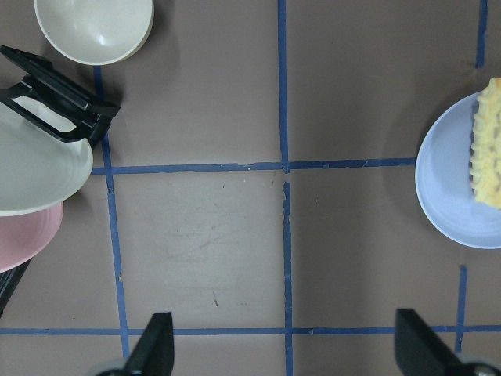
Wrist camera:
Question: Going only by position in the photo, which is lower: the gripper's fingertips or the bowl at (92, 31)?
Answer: the gripper's fingertips

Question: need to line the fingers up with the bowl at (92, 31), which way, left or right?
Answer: left

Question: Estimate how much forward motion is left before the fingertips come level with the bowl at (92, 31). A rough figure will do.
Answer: approximately 32 cm

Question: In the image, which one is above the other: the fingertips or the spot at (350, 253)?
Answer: the spot at (350, 253)

